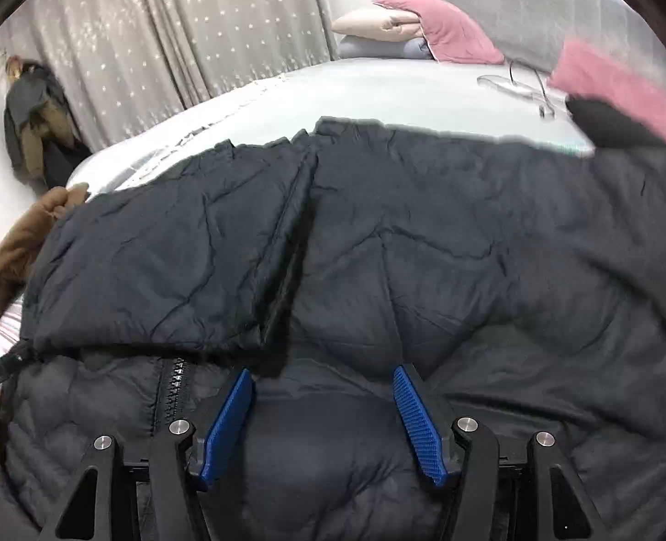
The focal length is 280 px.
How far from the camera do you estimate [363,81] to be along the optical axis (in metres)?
0.623

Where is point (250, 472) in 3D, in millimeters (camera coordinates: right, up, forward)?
(-30, -73, 80)

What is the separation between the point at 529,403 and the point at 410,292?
0.078 m

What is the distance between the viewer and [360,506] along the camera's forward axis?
74 mm

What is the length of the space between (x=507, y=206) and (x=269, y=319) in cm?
18.4

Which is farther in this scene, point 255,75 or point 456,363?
point 255,75

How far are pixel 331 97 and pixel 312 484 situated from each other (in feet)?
2.044

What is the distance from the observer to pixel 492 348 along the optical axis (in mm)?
114

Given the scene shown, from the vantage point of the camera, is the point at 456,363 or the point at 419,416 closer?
the point at 419,416

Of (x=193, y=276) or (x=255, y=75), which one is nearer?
(x=193, y=276)

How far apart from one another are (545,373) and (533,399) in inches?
0.65

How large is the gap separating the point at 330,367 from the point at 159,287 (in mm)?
105

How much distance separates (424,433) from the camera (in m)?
0.073

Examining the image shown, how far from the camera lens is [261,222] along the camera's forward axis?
162 mm

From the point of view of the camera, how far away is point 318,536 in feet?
0.219

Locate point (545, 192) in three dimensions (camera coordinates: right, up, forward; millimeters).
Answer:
(180, 71, 183)

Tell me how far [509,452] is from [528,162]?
10.35 inches

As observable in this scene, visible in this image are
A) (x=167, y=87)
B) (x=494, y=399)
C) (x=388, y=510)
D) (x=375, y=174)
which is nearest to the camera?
(x=388, y=510)

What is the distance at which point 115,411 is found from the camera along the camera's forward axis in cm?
10.2

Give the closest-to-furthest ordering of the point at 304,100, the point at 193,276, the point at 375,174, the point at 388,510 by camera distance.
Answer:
1. the point at 388,510
2. the point at 193,276
3. the point at 375,174
4. the point at 304,100

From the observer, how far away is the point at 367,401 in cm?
10.7

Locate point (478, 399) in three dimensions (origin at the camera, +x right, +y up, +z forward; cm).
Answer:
(6.3, -5.3, 9.9)

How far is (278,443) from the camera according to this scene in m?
0.089
